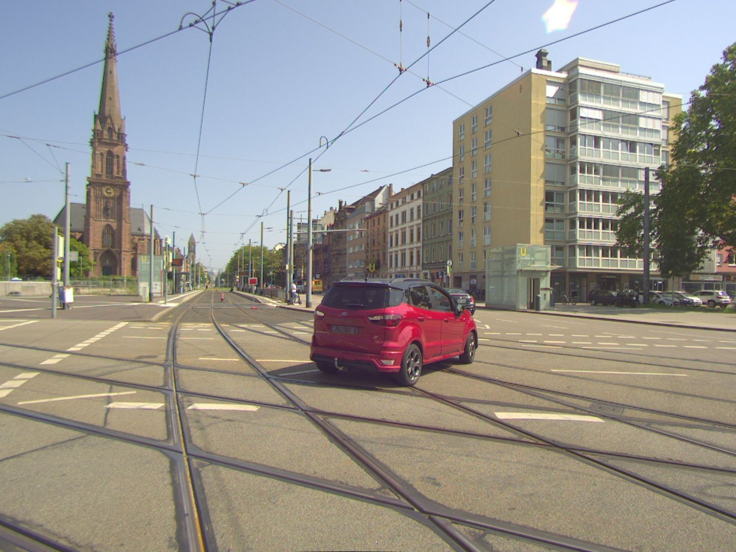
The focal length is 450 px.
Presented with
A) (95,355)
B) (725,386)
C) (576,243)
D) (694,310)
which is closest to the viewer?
(725,386)

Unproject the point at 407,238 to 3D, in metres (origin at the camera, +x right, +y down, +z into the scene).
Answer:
(6.44, -5.90, 74.44)

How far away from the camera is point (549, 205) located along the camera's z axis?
47683 millimetres

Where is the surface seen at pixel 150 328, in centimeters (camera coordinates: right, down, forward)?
(-712, 164, 1455)

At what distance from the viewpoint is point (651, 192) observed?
40436 mm

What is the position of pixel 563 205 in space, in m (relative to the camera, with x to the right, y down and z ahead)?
(20.29, -7.07, 48.00)

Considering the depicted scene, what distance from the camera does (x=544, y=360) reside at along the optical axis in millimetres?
9267

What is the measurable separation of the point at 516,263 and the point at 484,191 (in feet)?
84.0

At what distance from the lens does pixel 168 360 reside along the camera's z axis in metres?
8.56

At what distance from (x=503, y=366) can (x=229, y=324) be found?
10543mm

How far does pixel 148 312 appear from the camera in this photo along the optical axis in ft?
65.0

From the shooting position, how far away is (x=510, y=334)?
13.8 metres

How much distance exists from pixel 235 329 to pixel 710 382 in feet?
38.9

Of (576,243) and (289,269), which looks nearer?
(289,269)

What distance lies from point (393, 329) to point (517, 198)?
147 ft

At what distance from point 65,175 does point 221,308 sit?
35.8 ft

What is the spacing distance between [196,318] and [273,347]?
32.4ft

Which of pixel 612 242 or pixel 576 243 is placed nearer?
pixel 612 242

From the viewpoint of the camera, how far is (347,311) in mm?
6423

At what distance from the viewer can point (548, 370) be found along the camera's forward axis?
27.2ft

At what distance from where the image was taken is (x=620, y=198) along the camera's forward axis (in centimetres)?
4255

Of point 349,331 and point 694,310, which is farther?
point 694,310

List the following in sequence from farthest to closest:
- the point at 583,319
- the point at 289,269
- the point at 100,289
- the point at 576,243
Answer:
the point at 100,289 → the point at 576,243 → the point at 289,269 → the point at 583,319
